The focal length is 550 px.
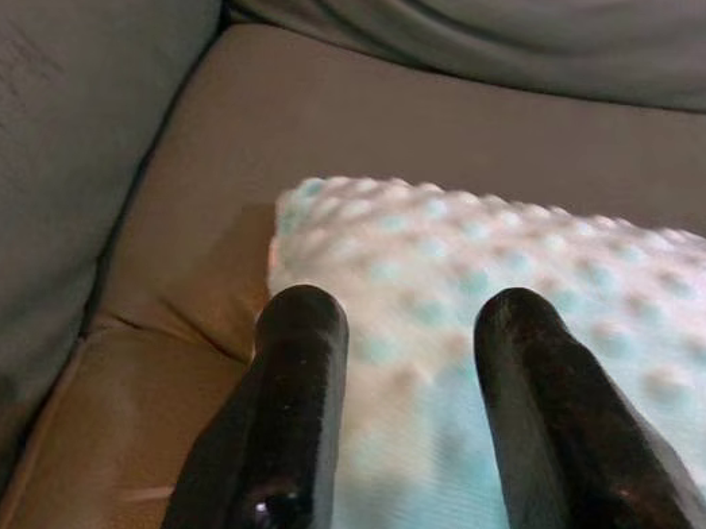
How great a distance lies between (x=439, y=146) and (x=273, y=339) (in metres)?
0.308

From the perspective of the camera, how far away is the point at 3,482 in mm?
190

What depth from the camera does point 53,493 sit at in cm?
19.2

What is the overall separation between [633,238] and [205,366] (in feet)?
0.579

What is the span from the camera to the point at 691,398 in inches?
5.37

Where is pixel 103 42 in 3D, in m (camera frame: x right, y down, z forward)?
(-0.110, -0.098, 0.248)

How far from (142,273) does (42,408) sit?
0.074 m

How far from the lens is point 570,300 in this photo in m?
0.162

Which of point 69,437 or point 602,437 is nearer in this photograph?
point 602,437

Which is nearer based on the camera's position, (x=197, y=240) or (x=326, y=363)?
(x=326, y=363)

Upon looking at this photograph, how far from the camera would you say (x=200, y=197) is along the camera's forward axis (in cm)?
29.7

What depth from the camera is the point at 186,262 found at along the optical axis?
26.9cm

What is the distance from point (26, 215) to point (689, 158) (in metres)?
0.430

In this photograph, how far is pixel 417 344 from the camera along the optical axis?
0.142m

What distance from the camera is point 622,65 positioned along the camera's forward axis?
42.4 cm

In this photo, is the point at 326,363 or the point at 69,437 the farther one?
the point at 69,437

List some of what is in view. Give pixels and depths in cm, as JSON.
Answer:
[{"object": "pillow", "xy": [547, 280], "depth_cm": 17.1}]

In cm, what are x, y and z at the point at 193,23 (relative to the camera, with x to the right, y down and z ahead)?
(-10.1, -15.4, 35.8)
